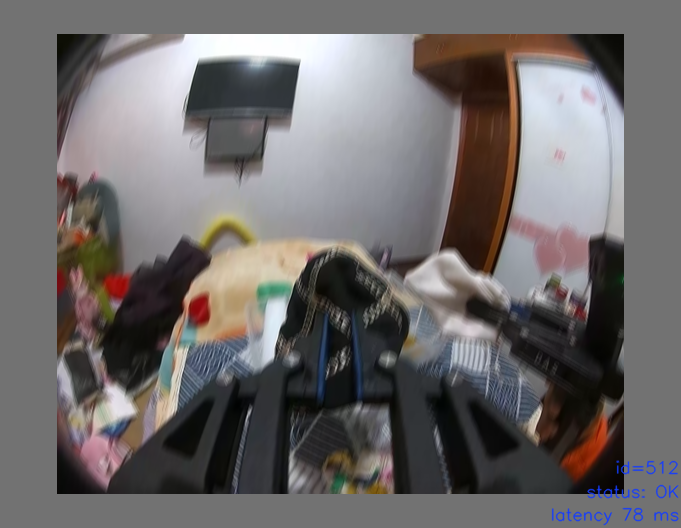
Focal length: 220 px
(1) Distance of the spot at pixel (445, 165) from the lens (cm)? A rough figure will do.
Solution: The camera is 196 centimeters from the spot at pixel (445, 165).
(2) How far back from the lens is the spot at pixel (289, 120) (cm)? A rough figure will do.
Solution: Around 123 centimeters.
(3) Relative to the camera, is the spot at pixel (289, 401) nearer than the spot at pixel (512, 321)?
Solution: Yes
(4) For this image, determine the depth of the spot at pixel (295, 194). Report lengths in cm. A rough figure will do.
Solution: That's 149 centimeters.
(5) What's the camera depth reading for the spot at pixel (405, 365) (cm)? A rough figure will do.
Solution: That's 7 centimeters.
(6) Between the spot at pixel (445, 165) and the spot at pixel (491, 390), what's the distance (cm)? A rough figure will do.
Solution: About 230 centimeters apart.
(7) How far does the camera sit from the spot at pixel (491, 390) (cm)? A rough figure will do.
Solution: It's roughly 23 centimeters from the lens.
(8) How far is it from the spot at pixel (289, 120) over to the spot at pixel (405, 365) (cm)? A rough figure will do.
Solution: About 159 centimeters, straight-line.
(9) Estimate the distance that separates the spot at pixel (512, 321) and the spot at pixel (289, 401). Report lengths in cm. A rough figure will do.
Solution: I get 16 centimeters.
